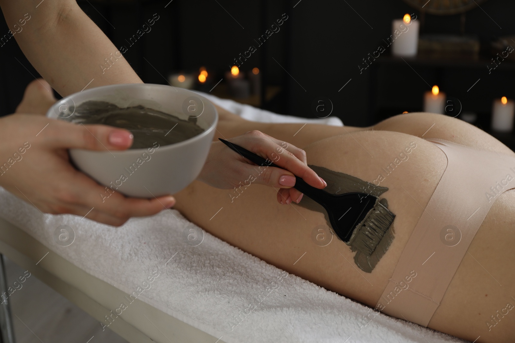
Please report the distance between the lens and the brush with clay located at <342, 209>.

The camera is 65.9 cm from the brush with clay located at <342, 209>.

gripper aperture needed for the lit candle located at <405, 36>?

Roughly 6.6 cm.

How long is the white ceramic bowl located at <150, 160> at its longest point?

Around 12.7 cm long.

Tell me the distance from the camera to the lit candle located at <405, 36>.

About 149.8 cm.

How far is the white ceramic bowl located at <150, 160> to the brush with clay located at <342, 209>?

26.9 cm or so.

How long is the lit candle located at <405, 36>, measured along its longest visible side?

My estimate is 9.9 cm.

